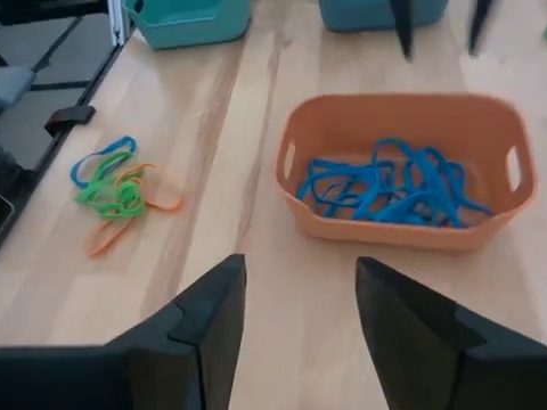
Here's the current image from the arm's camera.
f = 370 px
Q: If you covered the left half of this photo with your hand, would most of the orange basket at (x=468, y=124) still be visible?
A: yes
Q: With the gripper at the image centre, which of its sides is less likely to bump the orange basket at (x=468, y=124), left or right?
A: left
